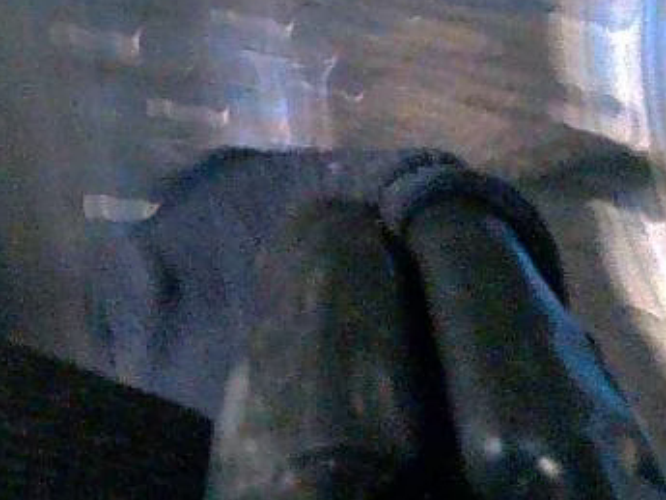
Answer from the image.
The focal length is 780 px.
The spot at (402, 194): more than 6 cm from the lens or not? yes
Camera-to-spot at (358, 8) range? 38.6 cm
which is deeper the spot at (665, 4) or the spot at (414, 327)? the spot at (665, 4)
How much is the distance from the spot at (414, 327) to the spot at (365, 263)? 0.7 cm
